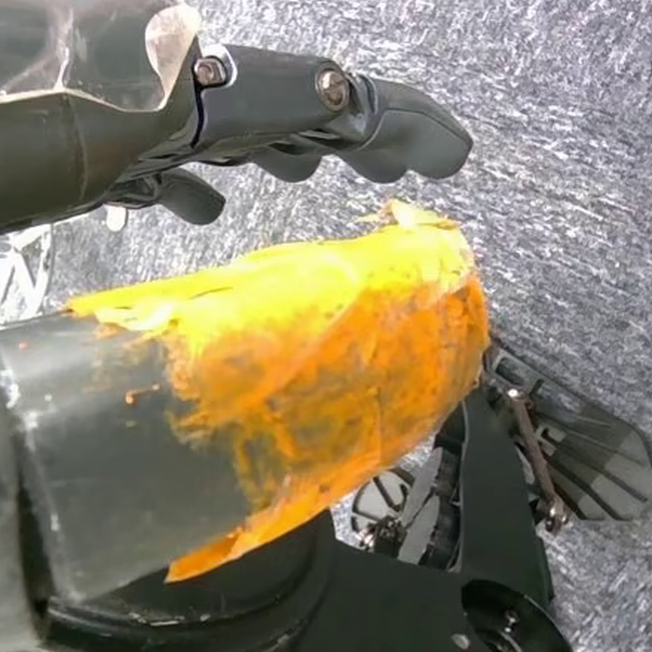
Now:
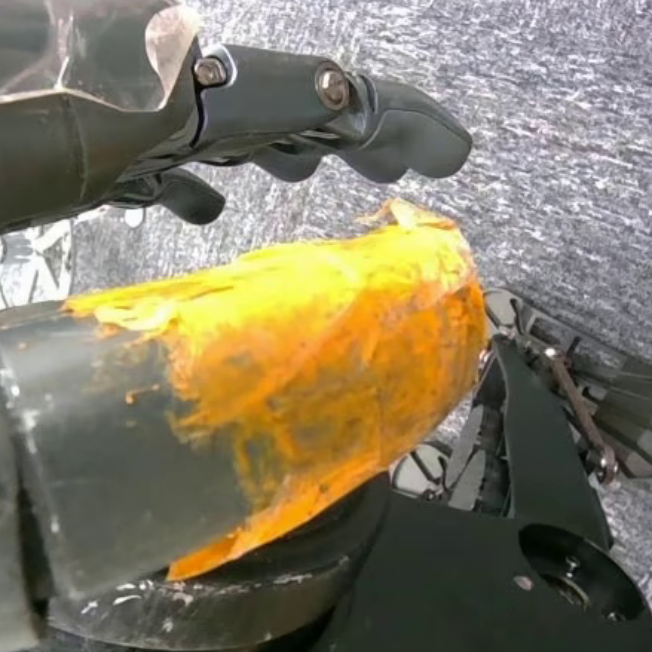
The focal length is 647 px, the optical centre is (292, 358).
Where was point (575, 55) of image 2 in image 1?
[555, 106]
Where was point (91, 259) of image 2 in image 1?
[70, 259]
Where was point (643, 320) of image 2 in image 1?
[604, 367]
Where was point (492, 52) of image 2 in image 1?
[477, 95]
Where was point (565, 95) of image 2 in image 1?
[543, 144]
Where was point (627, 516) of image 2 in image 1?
[577, 555]
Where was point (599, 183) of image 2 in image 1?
[570, 231]
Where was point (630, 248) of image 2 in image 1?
[596, 297]
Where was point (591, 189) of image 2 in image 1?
[563, 237]
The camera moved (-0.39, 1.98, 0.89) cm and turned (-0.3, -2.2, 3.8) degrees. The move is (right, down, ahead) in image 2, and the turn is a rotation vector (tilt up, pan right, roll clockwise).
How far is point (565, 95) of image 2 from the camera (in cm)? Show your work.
Same point in image 1: (543, 144)
Lens distortion: small
With the camera's turn undone = (543, 144) rotated by (0.3, 2.2, -3.8) degrees = (557, 120)
Shift in y = 120 - 95 = 25 px
Pixels from centre = 120 - 358 = -238 px
Depth = (focal length * move down - pixels from centre * move ahead) / shift = (647 * 1.98 - (-238) * 0.89) / 25 = (1281.06 - (-211.82)) / 25 = 1492.88 / 25 = 59.7 cm
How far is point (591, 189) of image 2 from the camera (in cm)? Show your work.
Same point in image 1: (563, 237)
Lens distortion: small
With the camera's turn undone = (563, 237) rotated by (0.3, 2.2, -3.8) degrees = (584, 213)
Shift in y = 213 - 189 = 24 px
Pixels from centre = 213 - 358 = -145 px
Depth = (focal length * move down - pixels from centre * move ahead) / shift = (647 * 1.98 - (-145) * 0.89) / 24 = (1281.06 - (-129.05)) / 24 = 1410.11 / 24 = 58.8 cm
